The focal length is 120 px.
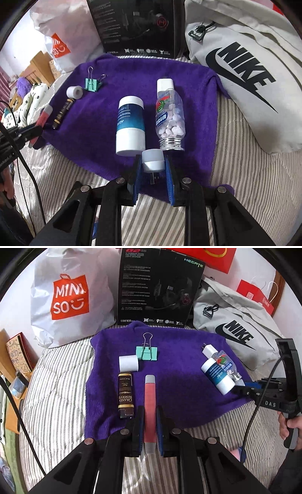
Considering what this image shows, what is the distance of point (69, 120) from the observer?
0.637 feet

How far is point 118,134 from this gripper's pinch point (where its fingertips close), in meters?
0.052

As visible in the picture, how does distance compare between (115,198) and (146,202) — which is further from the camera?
(146,202)

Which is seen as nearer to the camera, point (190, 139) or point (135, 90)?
point (190, 139)

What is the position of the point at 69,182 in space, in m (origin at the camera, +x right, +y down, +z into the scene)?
(-0.143, 0.091, 0.144)

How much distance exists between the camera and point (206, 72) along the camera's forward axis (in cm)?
16.4

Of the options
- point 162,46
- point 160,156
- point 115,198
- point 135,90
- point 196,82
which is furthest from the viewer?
point 162,46

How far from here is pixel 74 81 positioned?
0.756ft

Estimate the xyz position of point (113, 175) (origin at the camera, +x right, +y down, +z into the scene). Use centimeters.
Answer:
(-4.3, 5.0, 11.3)

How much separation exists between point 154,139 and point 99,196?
0.353 ft

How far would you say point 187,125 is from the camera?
0.161 m

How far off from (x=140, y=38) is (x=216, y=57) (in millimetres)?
179

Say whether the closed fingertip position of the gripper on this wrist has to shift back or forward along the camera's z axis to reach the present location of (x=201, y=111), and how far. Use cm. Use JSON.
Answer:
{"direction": "forward", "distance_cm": 3.3}

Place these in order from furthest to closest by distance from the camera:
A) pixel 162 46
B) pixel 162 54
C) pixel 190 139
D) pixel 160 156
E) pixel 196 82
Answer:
pixel 162 54 → pixel 162 46 → pixel 196 82 → pixel 190 139 → pixel 160 156

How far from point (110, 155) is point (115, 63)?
7.50 inches

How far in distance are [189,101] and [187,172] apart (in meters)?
0.108

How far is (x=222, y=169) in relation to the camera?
0.436ft

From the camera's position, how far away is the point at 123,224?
0.374 ft

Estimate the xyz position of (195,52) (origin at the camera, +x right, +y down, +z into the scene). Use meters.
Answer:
(0.086, -0.154, 0.188)

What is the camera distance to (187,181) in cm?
7.4

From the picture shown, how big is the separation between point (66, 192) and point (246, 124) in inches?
13.16

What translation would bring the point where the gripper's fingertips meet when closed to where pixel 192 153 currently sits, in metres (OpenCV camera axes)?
(0.050, -0.004, 0.013)

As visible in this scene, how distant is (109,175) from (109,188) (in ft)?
0.170

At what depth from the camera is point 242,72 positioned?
0.114 m

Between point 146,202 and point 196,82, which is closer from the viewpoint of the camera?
point 146,202

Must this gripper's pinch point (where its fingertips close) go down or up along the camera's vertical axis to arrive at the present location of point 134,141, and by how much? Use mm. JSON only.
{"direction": "up", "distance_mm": 23}

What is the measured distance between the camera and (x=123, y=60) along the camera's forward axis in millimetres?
206
